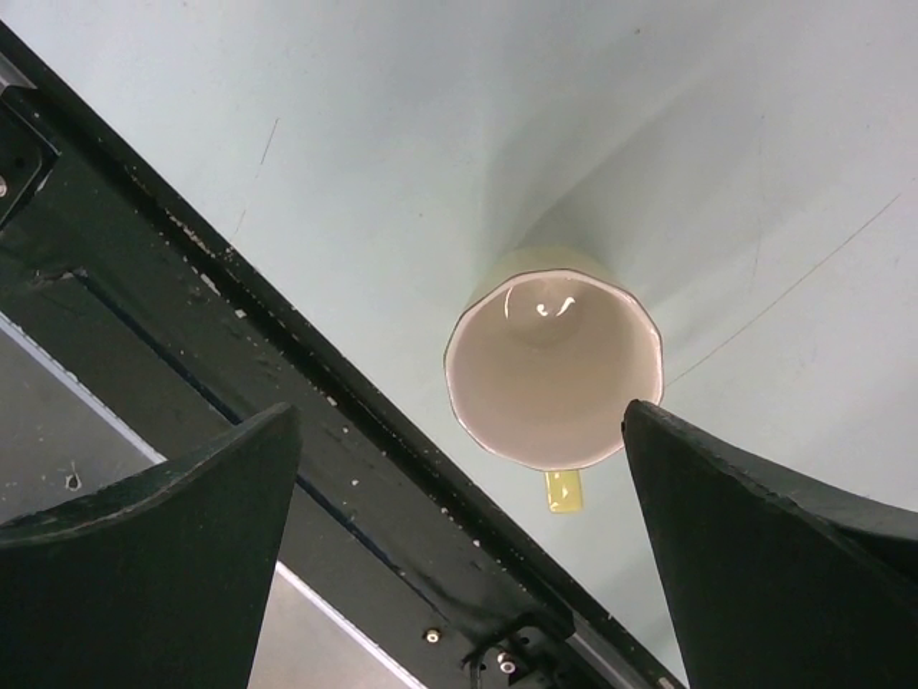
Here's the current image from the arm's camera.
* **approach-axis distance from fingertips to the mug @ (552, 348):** 111 millimeters
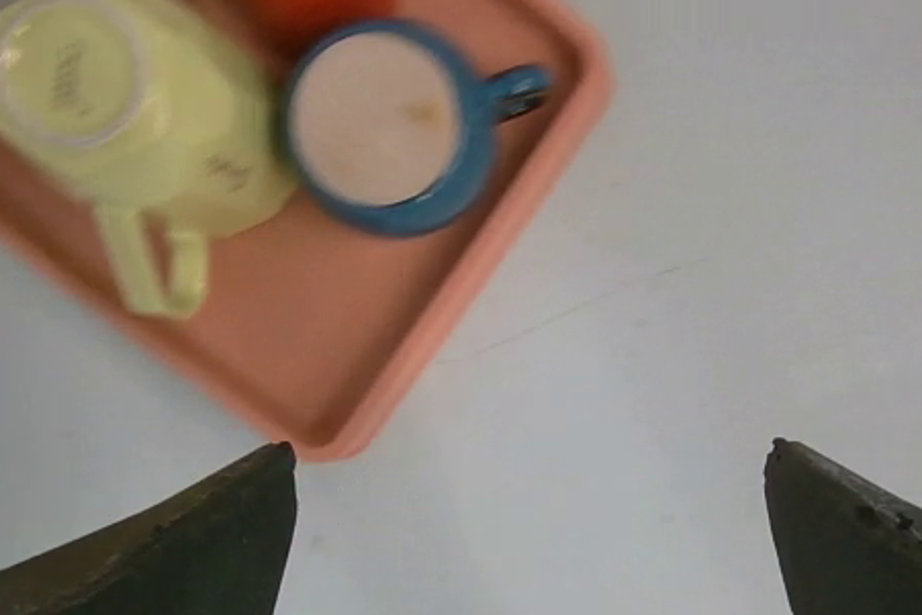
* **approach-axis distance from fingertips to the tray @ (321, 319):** 166 millimeters
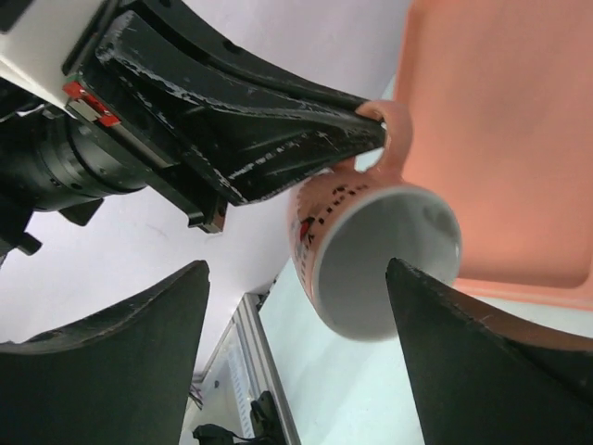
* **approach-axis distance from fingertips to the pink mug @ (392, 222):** 21 millimeters
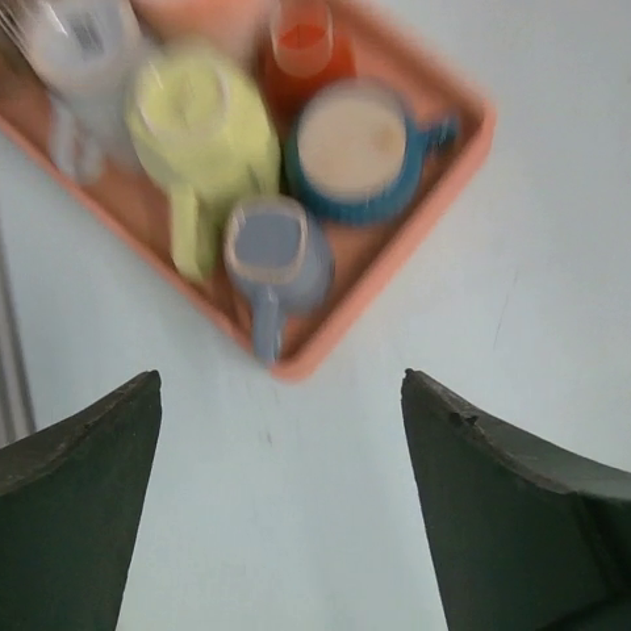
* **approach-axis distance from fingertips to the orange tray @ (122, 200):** 226 millimeters
